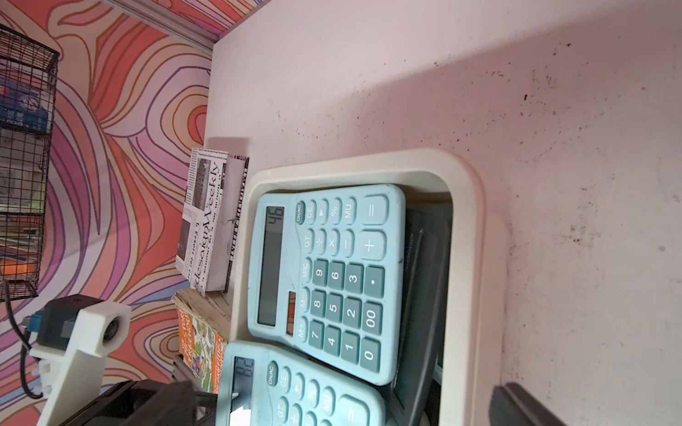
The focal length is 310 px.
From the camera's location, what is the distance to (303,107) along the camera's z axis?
489 mm

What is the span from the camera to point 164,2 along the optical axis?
2.239 ft

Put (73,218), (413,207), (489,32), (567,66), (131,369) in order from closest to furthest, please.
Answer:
(413,207) → (567,66) → (489,32) → (73,218) → (131,369)

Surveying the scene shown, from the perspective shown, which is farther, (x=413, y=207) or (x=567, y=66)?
(x=567, y=66)

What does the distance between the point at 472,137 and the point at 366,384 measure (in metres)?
0.226

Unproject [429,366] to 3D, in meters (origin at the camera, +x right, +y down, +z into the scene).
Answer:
(0.052, 0.084, 0.176)

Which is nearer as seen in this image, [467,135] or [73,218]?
[467,135]

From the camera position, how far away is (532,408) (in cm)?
7.4

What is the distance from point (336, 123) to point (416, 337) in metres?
0.314

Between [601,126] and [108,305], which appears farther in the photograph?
[108,305]

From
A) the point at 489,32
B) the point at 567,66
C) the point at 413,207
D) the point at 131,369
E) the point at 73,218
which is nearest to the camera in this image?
the point at 413,207

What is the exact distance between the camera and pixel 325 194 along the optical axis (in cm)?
24.3

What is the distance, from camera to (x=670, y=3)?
20.9cm

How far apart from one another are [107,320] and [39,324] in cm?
4.7

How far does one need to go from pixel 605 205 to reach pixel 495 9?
7.65 inches

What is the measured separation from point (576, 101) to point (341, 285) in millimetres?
226

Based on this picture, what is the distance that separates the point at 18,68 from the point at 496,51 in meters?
0.642

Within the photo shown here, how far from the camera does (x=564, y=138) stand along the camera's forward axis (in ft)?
0.794

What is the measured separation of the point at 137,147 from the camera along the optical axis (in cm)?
69.1

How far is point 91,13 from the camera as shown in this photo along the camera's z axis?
2.077 ft

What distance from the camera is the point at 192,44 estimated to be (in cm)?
76.4

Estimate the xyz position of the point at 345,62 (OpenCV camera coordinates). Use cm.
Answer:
(0.6, -19.2, 43.2)

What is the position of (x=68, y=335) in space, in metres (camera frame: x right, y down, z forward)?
(-0.206, 0.087, 0.234)
